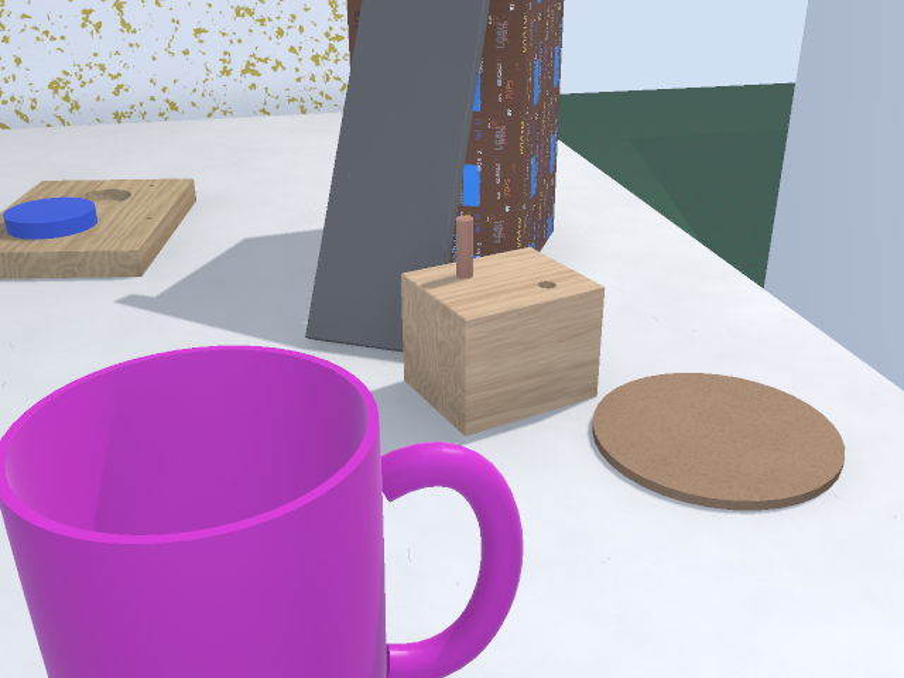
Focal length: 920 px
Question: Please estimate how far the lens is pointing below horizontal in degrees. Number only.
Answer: 26

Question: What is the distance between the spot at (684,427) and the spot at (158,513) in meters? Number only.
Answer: 0.213

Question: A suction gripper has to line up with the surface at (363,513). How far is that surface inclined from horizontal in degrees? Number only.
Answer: 90

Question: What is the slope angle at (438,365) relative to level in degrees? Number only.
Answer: 90

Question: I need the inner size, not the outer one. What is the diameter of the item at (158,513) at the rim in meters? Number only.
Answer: 0.070

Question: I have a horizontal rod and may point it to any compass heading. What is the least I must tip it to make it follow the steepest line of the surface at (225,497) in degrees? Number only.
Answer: 89

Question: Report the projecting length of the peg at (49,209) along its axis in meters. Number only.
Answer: 0.010

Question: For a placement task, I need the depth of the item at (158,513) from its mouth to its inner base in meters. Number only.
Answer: 0.094

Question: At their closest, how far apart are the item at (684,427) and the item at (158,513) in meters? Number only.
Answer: 0.117

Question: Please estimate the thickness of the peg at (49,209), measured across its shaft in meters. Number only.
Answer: 0.051

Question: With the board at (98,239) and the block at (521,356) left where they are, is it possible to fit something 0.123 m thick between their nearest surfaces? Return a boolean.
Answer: true

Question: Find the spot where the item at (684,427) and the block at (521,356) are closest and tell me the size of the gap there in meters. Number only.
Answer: 0.006

